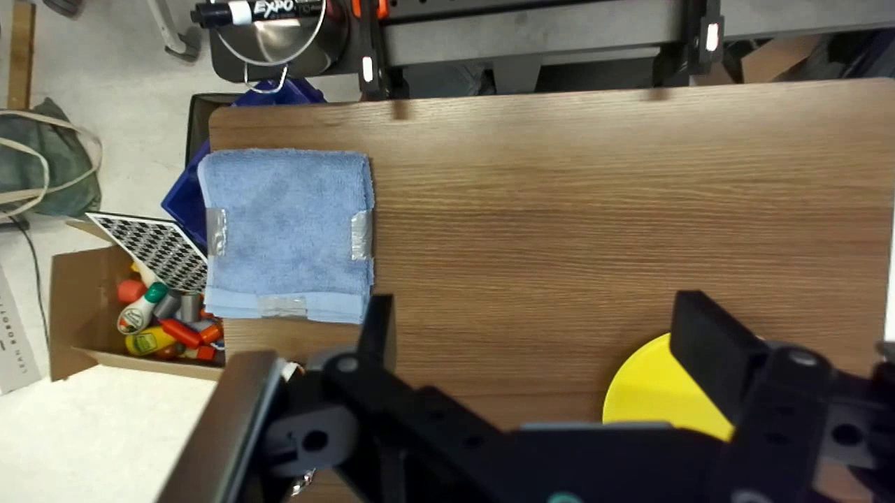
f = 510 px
Prompt: In this picture, how far from the camera is the folded blue cloth? Tell me briefly.
Response: Its depth is about 48.8 cm.

Prompt: Judging by the image, how wide do you think the folded blue cloth is? Tell me briefly.
Response: Close to 16.5 cm.

